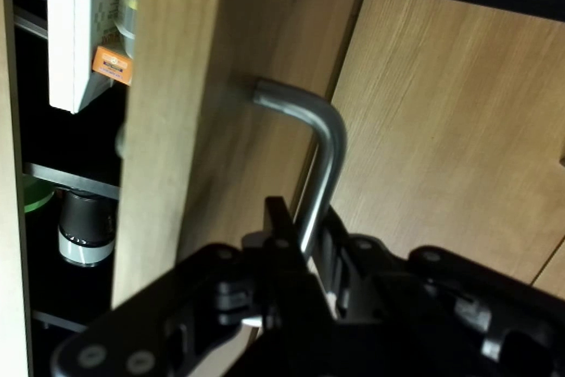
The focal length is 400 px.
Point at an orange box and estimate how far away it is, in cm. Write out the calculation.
Location: (112, 63)
Opposite edges: (109, 76), (121, 47)
Size in pixels = √((121 − 109)² + (76 − 47)²) = 31 px
Physical size ≈ 4.9 cm
Distance from the camera = focal length × physical size ÷ size in pixels = 400 × 4.9 ÷ 31 = 63.2 cm
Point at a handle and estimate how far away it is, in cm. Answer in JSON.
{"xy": [281, 98], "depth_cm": 14.4}
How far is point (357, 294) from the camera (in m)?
0.115
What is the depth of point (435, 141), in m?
0.514
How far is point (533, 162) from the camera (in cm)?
50.3
